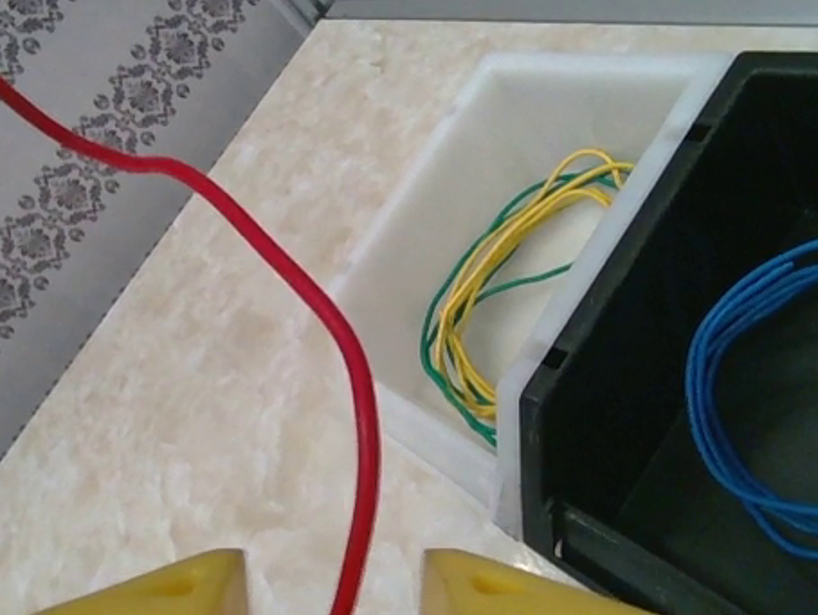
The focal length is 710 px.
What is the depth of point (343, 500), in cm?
36.4
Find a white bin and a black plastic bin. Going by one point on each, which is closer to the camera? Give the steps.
White bin: at (530, 109), depth ≈ 33.3 cm
Black plastic bin: at (793, 156), depth ≈ 24.9 cm
Depths: 24.9 < 33.3
Answer: black plastic bin
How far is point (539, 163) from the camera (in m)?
0.355
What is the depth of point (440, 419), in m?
0.296
